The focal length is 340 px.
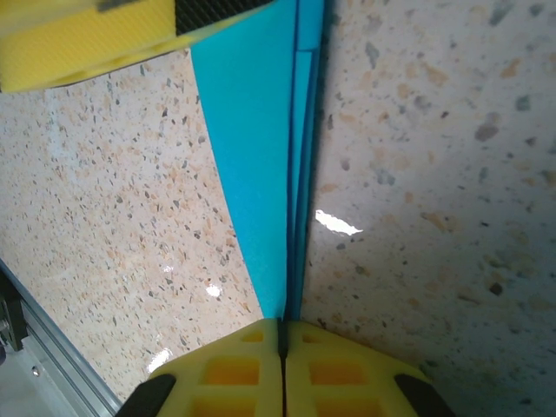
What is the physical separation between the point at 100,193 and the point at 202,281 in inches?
2.54

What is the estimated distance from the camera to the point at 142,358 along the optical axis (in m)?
0.161

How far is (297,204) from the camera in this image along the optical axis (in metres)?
0.078

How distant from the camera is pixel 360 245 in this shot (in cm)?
7.3

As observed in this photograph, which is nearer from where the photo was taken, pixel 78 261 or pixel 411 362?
pixel 411 362

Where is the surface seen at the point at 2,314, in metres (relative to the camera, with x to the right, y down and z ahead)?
(-0.242, 0.089, 0.294)

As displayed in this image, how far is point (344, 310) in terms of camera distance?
0.081 metres

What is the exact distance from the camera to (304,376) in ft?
0.206

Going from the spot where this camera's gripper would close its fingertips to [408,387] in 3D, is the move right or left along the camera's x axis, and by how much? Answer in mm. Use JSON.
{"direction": "right", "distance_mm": 21}

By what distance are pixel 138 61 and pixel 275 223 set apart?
2.06 inches

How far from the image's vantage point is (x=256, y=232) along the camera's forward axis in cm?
8.7

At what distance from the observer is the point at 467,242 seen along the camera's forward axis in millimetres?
60

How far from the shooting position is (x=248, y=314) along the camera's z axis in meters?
0.103

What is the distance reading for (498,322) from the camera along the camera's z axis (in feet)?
0.198

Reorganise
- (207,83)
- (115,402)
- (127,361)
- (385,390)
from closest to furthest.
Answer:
(385,390), (207,83), (127,361), (115,402)

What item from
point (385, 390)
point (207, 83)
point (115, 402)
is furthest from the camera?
point (115, 402)

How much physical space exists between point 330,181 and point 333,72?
0.86 inches

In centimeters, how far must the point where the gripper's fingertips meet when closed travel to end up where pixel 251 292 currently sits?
1.6

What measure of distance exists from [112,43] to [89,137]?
82 millimetres

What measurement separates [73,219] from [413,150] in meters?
0.165

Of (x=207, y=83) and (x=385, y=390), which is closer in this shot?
(x=385, y=390)

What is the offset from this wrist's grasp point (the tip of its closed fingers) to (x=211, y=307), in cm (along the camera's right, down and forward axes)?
(-2.4, -0.2, 2.1)

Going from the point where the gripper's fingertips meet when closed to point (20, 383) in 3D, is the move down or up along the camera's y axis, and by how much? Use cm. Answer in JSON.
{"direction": "down", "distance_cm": 15.9}

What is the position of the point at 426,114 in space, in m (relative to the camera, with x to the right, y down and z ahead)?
(0.025, -0.017, 0.058)

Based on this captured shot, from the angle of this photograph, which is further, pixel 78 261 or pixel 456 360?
pixel 78 261

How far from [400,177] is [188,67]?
0.206ft

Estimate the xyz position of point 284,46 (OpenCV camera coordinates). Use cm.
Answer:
(0.1, -3.3, 6.7)
